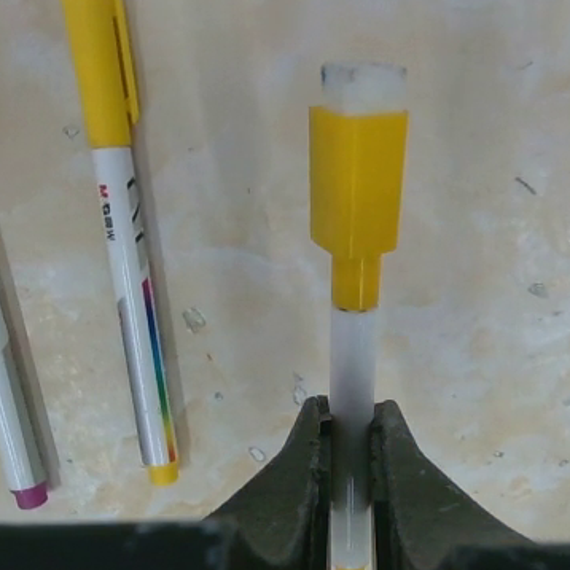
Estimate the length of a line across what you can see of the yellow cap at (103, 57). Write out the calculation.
Real size ≈ 1.4 cm
Edge pixels: (74, 63), (130, 52)
Size in pixels = sqrt((130 - 74)^2 + (63 - 52)^2) = 57 px
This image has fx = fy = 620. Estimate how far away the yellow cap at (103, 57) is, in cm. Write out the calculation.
Distance from the camera = focal length * real size / size in pixels = 620 * 1.4 / 57 = 15.2 cm
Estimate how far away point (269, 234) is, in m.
0.181
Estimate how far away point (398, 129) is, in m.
0.098
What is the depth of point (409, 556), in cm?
6.5
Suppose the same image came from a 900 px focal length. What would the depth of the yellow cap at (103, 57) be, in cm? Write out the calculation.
Distance from the camera = focal length * real size / size in pixels = 900 * 1.4 / 57 = 22.1 cm
